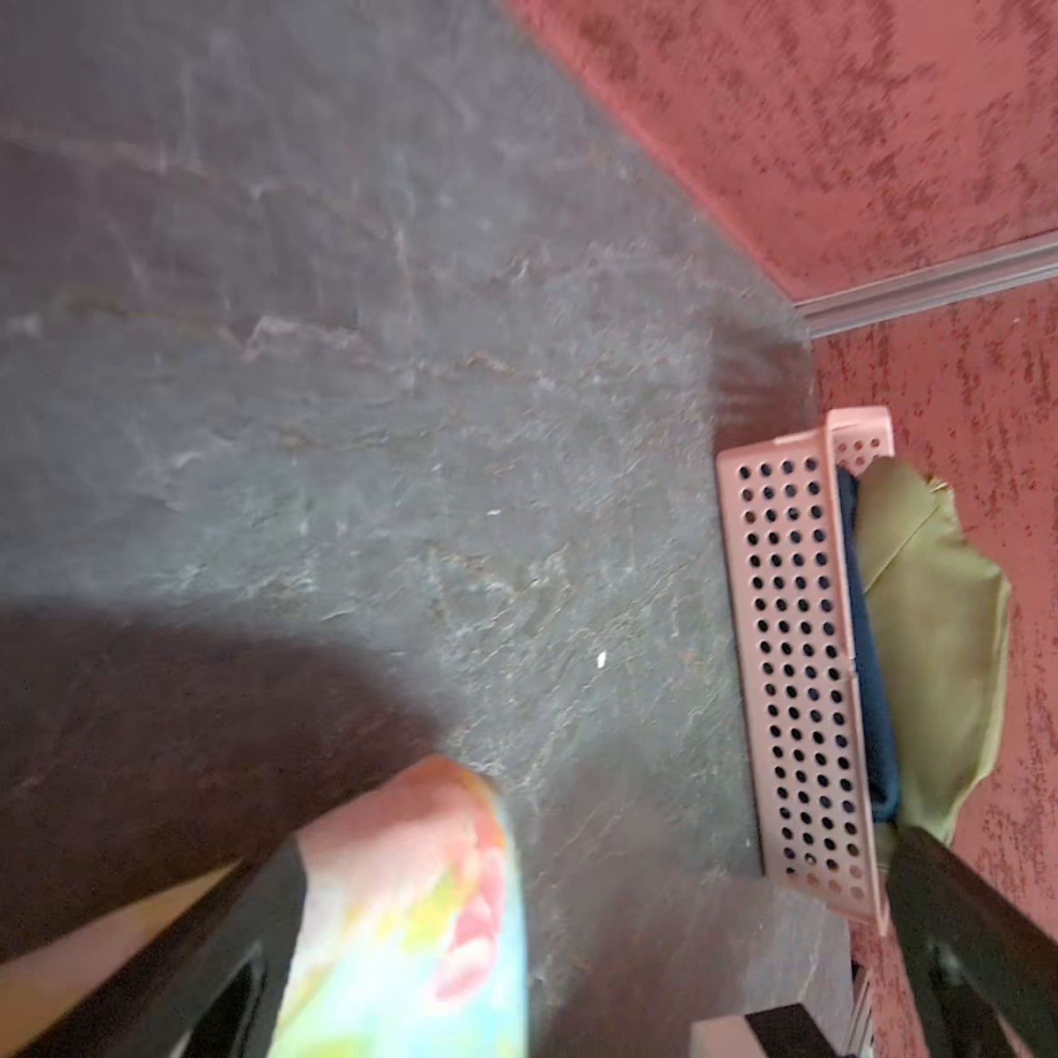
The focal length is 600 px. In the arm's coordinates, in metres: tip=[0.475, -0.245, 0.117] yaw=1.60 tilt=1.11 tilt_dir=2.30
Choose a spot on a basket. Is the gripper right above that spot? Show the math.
Basket: pixel (781, 516)
Spot straight below the gripper: (238, 767)
Error right in the picture ≈ 0.319 m
Error up in the picture ≈ 0.098 m
Picture right, in the arm's axes = (cos(yaw), sin(yaw)) = (cos(1.60), sin(1.60)) = (-0.029, 1.000)
Picture up, in the arm's axes = (-sin(yaw), cos(yaw)) = (-1.000, -0.029)
Move = error right × picture right + error up × picture up = 0.319 × (-0.029, 1.000) + 0.098 × (-1.000, -0.029) = (-0.107, 0.316) m
Goal = tip + move = (0.475, -0.245) + (-0.107, 0.316) = (0.368, 0.071) m
Length of the move = √((-0.107)² + 0.316²) = 0.334 m
Lined up (within 0.02 m)? 0.334 ≥ 0.02, so no
